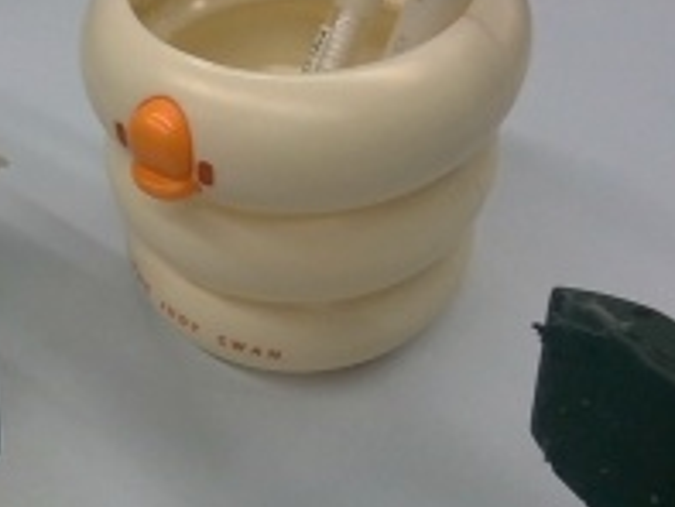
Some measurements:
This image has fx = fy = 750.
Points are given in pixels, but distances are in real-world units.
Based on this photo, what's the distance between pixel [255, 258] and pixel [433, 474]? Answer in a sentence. The estimated distance from pixel [433, 474] to pixel [255, 258] is 7.7 cm.
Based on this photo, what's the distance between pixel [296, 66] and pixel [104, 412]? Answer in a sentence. The estimated distance from pixel [104, 412] to pixel [296, 66] is 12.0 cm.
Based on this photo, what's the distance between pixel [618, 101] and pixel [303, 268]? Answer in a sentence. The estimated distance from pixel [303, 268] to pixel [618, 101] is 17.8 cm.
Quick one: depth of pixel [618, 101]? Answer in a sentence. The camera's distance to pixel [618, 101] comes out to 29.8 cm.
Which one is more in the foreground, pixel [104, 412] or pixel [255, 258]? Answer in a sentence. In the depth comparison of pixel [104, 412] and pixel [255, 258], the closer one is pixel [255, 258].
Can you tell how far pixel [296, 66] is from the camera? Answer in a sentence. Pixel [296, 66] appears at a camera distance of 23.5 cm.
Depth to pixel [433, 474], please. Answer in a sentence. The picture puts pixel [433, 474] at a depth of 19.8 cm.
